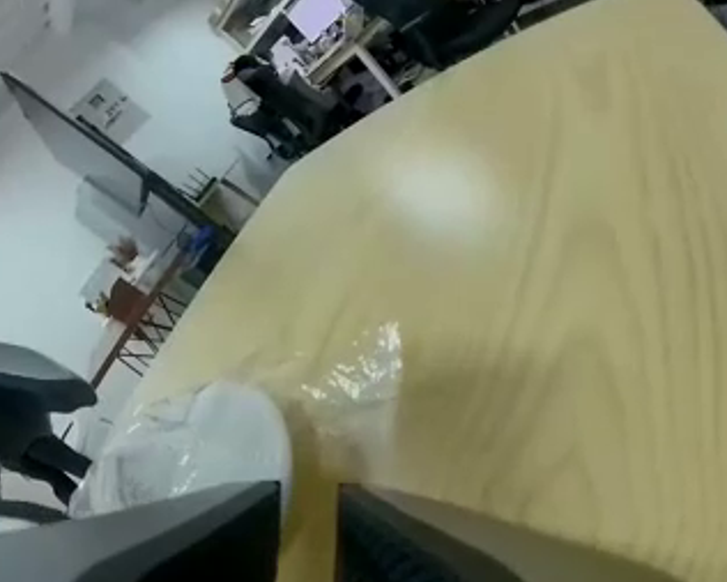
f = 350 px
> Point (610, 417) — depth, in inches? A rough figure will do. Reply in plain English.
Looking through the camera, point (610, 417) is about 3 in away.
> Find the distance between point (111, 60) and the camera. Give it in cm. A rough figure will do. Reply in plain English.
The z-distance from the camera to point (111, 60) is 244 cm.
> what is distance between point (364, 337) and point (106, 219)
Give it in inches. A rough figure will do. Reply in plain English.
The distance of point (364, 337) from point (106, 219) is about 110 in.
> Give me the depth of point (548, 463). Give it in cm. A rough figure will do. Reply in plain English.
Point (548, 463) lies at roughly 9 cm from the camera.
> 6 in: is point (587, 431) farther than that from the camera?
no
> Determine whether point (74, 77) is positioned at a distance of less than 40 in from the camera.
no
